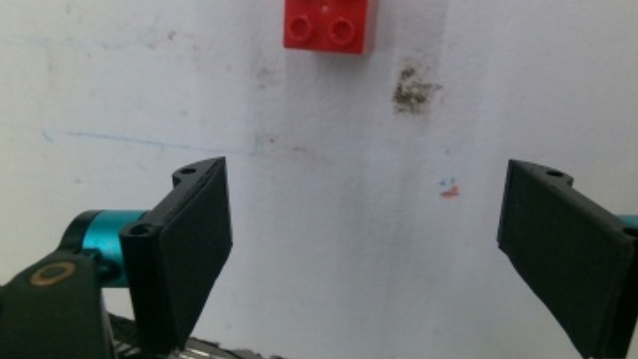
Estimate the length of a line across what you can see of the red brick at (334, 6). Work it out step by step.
Actual span: about 3.0 cm
Edge pixels: (285, 3), (367, 9)
Span in pixels = sqrt((367 - 285)^2 + (9 - 3)^2) = 82 px
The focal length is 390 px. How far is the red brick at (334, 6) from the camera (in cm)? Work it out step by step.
Depth = focal length * actual span / span in pixels = 390 * 3.0 / 82 = 14.3 cm
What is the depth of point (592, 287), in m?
0.07
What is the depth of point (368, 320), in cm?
22.1
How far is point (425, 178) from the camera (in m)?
0.19
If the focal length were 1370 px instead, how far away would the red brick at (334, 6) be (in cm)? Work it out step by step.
Depth = focal length * actual span / span in pixels = 1370 * 3.0 / 82 = 50.1 cm
